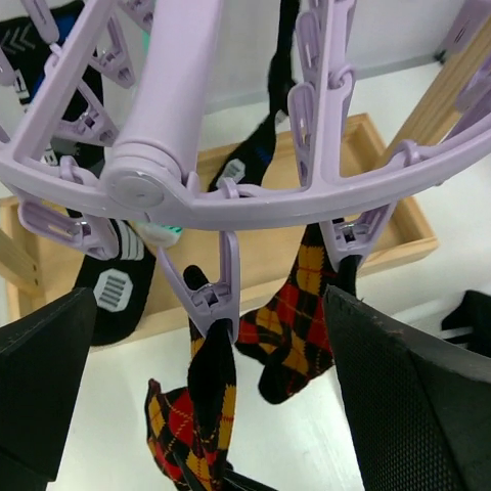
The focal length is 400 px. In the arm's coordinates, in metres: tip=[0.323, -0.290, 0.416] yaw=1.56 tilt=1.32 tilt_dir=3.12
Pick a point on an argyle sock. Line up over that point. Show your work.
Argyle sock: at (193, 464)
Spot straight below the gripper: (204, 334)
Gap right in the picture ≈ -0.006 m
Gap up in the picture ≈ -0.063 m
Picture right, in the arm's axes = (cos(yaw), sin(yaw)) = (cos(1.56), sin(1.56)) = (0.011, 1.000)
Picture up, in the arm's axes = (-sin(yaw), cos(yaw)) = (-1.000, 0.011)
Move = gap right * picture right + gap up * picture up = -0.006 * (0.011, 1.000) + (-0.063) * (-1.000, 0.011) = (0.063, -0.007) m
Target = tip + move = (0.323, -0.290) + (0.063, -0.007) = (0.386, -0.297) m
Length of the move = sqrt(0.063^2 + (-0.007)^2) = 0.063 m
Lined up before moving (within 0.02 m)? 0.063 >= 0.02, so no
